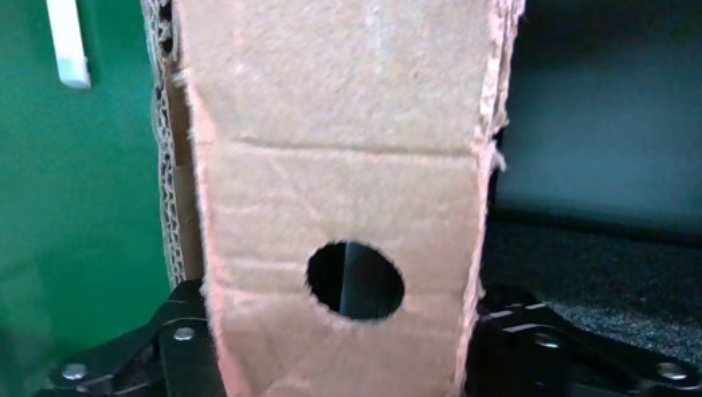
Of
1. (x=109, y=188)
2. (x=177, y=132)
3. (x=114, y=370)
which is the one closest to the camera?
(x=114, y=370)

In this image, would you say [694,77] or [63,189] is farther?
[63,189]

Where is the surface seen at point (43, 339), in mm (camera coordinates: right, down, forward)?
(-1061, 487, 1881)

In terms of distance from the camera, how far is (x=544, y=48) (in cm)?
36.1

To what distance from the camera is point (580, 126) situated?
14.54 inches

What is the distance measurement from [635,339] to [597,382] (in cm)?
17.9

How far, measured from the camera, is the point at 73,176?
59.99 inches

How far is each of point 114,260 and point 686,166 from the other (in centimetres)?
153.2

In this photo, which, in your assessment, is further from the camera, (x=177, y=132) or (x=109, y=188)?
(x=109, y=188)

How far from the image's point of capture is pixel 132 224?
1.52m

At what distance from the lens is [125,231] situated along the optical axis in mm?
1545

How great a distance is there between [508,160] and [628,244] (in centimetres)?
8.7

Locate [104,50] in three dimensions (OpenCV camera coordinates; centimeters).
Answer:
(-57.2, -34.3, 132.5)

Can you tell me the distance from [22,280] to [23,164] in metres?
0.46

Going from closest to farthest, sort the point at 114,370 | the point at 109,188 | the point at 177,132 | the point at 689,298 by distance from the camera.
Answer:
the point at 114,370
the point at 177,132
the point at 689,298
the point at 109,188

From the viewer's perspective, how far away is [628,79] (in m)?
0.35

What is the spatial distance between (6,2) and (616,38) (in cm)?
145.2

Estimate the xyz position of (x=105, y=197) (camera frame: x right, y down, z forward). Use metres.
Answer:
(-0.661, -0.003, 1.516)

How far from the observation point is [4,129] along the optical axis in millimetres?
1534

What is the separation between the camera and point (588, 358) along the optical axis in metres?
0.12

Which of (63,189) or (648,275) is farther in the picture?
(63,189)

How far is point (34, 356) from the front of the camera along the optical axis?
1.94m

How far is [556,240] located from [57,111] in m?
1.41
